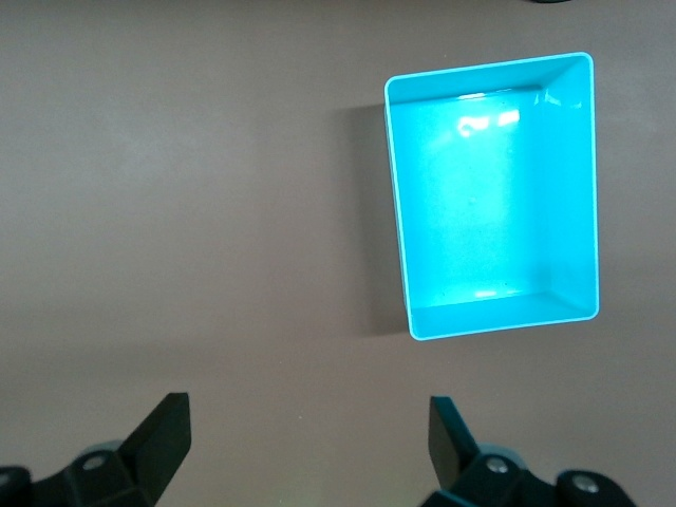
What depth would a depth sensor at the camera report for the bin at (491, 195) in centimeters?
about 59 cm

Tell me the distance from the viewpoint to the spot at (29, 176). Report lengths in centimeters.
about 58 cm

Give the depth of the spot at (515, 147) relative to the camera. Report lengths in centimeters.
about 58 cm

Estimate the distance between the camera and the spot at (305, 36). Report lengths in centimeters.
about 55 cm

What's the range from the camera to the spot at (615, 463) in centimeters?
about 66 cm

